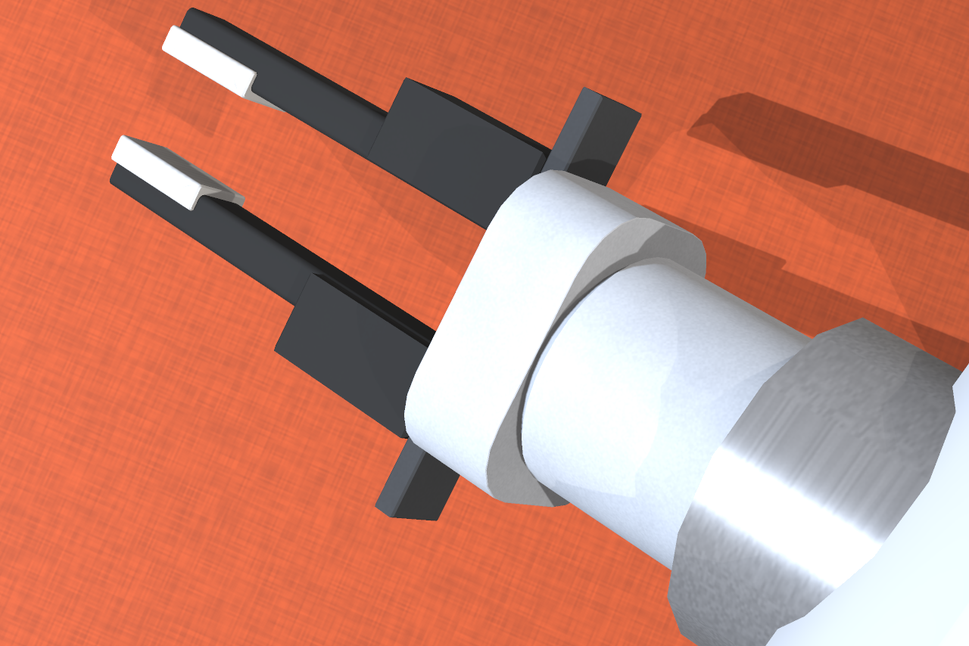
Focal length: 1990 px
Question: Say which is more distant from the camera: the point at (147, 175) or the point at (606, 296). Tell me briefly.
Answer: Looks like the point at (147, 175).

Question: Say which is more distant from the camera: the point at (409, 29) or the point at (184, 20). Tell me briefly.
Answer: Looks like the point at (409, 29).

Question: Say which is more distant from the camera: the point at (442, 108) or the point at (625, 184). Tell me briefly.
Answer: Looks like the point at (625, 184).

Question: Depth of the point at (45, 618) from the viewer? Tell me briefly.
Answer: About 63.5 centimeters.

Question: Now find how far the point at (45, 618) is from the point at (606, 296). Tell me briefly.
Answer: Roughly 29.1 centimeters in a straight line.

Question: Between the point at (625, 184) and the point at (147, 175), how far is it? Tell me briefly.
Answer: Approximately 19.9 centimeters.

